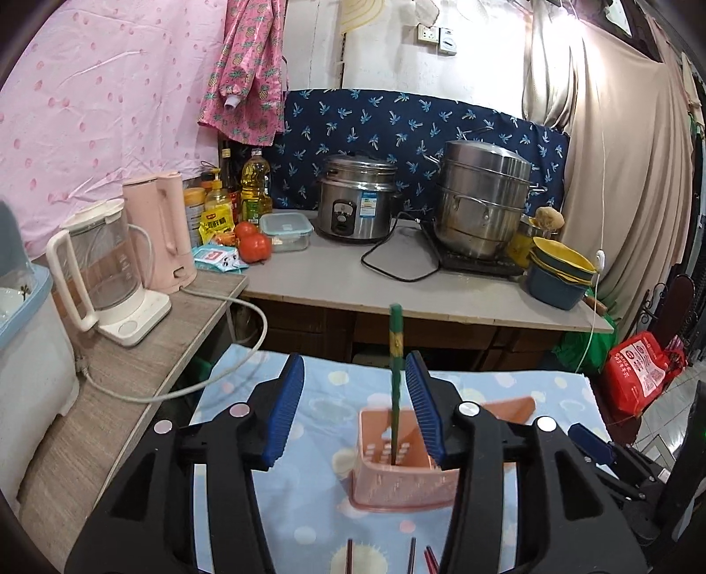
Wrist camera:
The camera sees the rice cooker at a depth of 30.0 inches.
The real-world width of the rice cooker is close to 9.0 inches.
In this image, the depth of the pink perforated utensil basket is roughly 7.5 inches.
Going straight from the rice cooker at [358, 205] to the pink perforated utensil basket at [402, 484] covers 27.7 inches.
